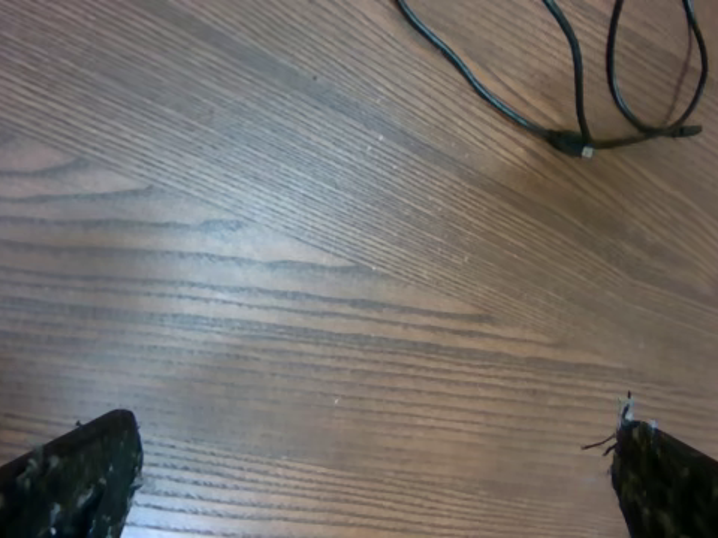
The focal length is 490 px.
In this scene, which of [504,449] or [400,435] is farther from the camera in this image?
[504,449]

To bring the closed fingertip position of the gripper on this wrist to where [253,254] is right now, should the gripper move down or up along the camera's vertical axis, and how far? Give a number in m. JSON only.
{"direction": "up", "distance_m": 0.042}

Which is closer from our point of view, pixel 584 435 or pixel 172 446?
pixel 172 446

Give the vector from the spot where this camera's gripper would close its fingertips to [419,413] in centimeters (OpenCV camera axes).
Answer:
(3.6, 6.0, 21.9)

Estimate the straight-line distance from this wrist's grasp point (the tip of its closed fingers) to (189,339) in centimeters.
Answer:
18.9

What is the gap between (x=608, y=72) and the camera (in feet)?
1.236

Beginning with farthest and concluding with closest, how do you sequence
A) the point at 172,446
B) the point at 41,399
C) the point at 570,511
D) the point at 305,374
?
1. the point at 570,511
2. the point at 305,374
3. the point at 172,446
4. the point at 41,399

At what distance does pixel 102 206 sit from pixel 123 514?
188mm

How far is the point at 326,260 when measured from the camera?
11.33 inches

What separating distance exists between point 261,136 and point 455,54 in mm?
144

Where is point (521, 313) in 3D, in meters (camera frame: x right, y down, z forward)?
(0.117, 0.032, 0.345)

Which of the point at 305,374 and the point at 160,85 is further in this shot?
the point at 305,374

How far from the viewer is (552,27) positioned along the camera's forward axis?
354 mm

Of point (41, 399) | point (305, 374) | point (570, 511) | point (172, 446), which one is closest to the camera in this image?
point (41, 399)

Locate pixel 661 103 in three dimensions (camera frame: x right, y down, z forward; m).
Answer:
(0.262, -0.143, 0.404)

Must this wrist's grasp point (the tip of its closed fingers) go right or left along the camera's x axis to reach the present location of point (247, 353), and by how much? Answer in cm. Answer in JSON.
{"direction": "left", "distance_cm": 6.5}

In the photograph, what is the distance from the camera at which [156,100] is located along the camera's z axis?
9.91 inches

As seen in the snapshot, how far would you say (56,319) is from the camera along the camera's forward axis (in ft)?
0.774

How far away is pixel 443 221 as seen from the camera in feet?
1.045

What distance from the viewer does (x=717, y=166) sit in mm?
435

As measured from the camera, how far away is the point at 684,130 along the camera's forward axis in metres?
0.413

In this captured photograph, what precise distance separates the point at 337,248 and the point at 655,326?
29.8 centimetres

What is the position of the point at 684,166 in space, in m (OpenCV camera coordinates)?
(0.291, -0.092, 0.417)

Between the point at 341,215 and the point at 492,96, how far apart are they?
0.142 m

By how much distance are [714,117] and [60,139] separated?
51.8 cm

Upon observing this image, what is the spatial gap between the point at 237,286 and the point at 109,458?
0.605 feet

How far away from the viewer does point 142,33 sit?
0.817 ft
